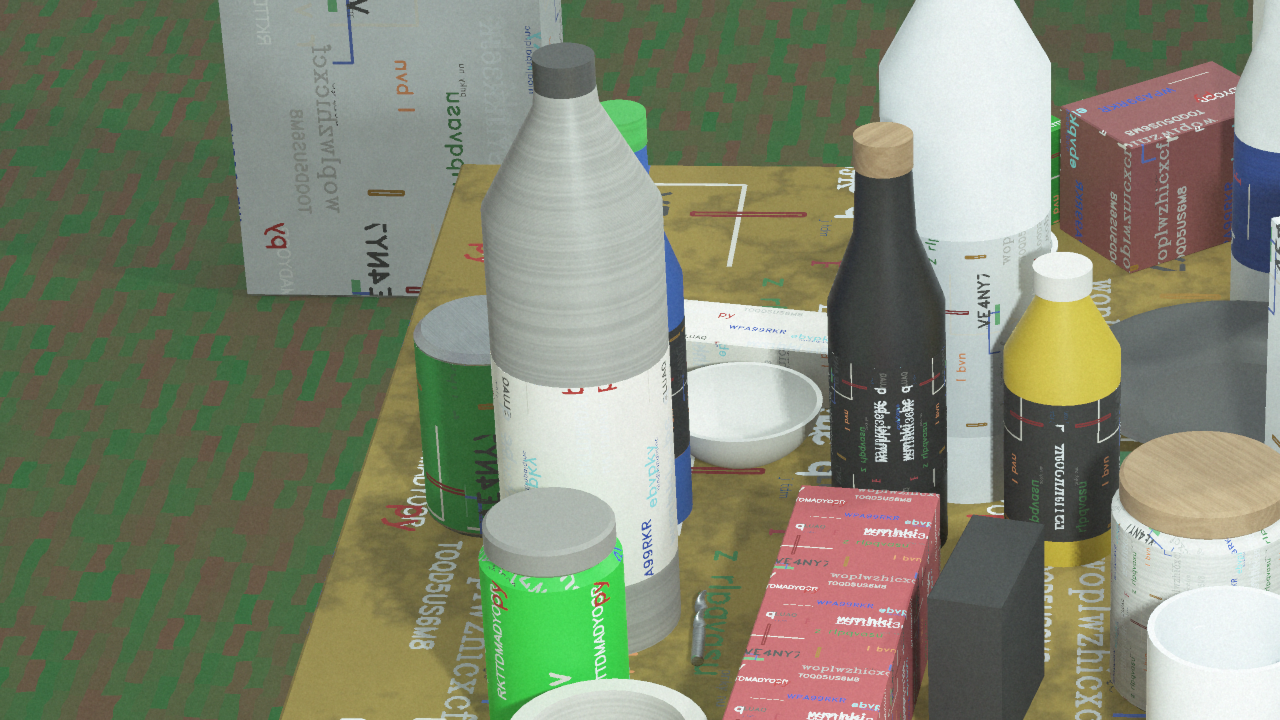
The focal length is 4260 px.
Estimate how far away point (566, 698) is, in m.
2.01
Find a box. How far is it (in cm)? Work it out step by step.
Position in the image: (1150, 167)
Edges: (1149, 80), (1149, 266)
Size in the image = 266 - 80 = 186 px
Real size ≈ 11.3 cm
Depth = focal length * real size / size in the image = 4260 * 11.3 / 186 = 258.8 cm
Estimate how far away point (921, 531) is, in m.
2.09
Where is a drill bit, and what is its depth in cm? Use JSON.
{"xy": [699, 631], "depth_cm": 213.8}
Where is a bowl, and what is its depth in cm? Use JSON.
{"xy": [749, 413], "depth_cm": 233.3}
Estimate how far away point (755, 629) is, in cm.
202.0
